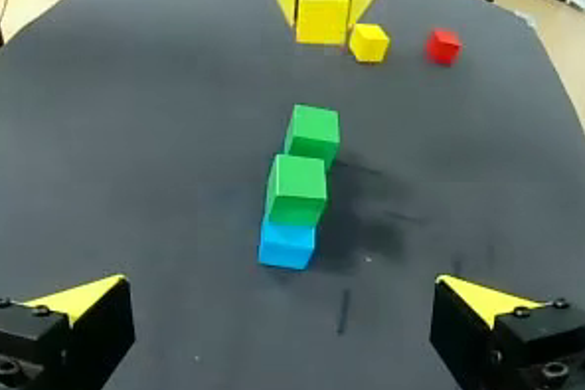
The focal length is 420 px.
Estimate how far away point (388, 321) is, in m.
0.245
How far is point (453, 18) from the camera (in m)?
0.587
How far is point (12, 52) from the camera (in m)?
0.352
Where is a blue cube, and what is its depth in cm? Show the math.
Position in the image: (287, 248)
Edges: (259, 242), (312, 249)
Size in the image = √((312 − 259)² + (249 − 242)²) = 53 px
True size ≈ 3.2 cm
Distance from the camera = focal length × true size ÷ size in the image = 420 × 3.2 ÷ 53 = 25.4 cm
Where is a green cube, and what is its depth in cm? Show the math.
Position in the image: (299, 181)
Edges: (294, 223), (301, 157)
Size in the image = √((301 − 294)² + (223 − 157)²) = 66 px
True size ≈ 3.9 cm
Distance from the camera = focal length × true size ÷ size in the image = 420 × 3.9 ÷ 66 = 24.8 cm
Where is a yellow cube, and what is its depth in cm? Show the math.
Position in the image: (321, 0)
Edges: (299, 10), (347, 14)
Size in the image = √((347 − 299)² + (14 − 10)²) = 48 px
True size ≈ 2.9 cm
Distance from the camera = focal length × true size ÷ size in the image = 420 × 2.9 ÷ 48 = 25.4 cm
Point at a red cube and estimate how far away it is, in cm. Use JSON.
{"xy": [445, 46], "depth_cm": 46.7}
